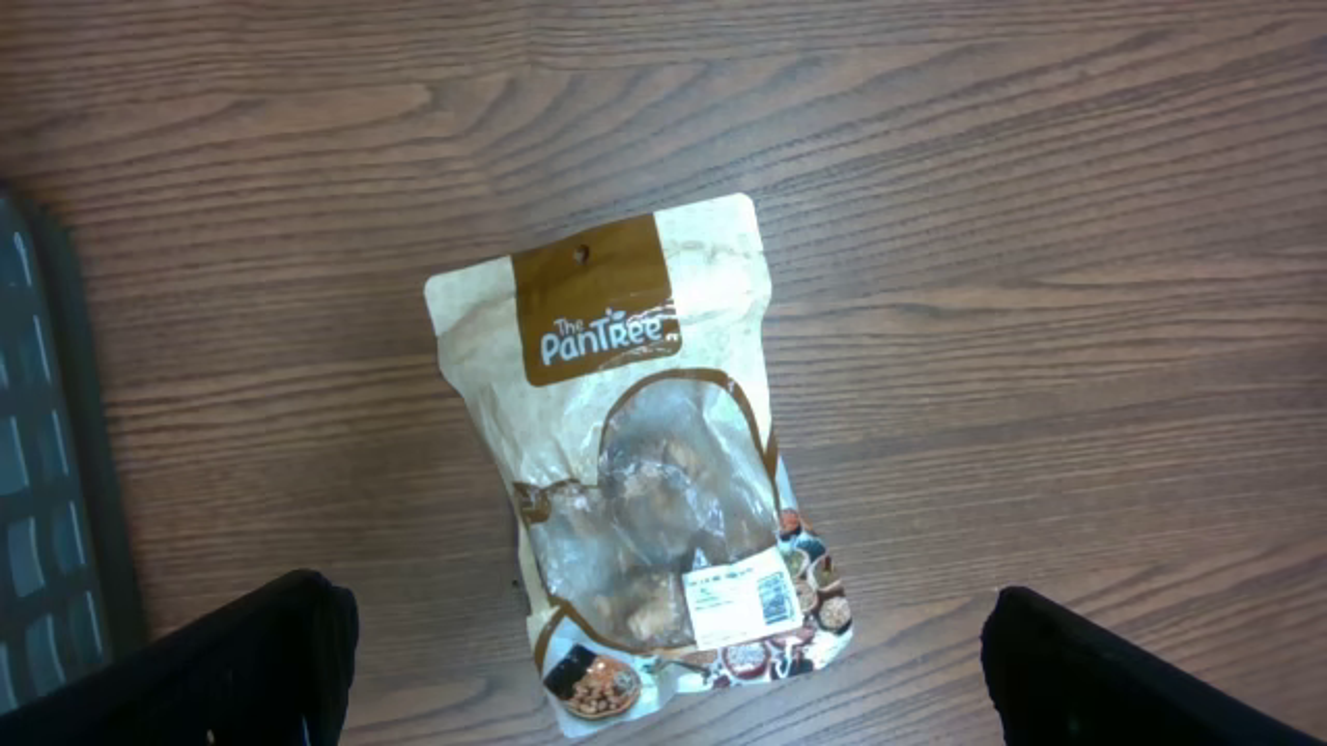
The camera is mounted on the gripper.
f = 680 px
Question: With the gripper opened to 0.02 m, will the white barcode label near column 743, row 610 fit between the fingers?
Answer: no

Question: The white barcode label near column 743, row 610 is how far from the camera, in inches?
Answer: 11.9 in

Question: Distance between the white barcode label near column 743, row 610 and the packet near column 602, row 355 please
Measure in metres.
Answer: 0.130 m

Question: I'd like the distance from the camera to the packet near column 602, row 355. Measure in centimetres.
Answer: 29.1 cm

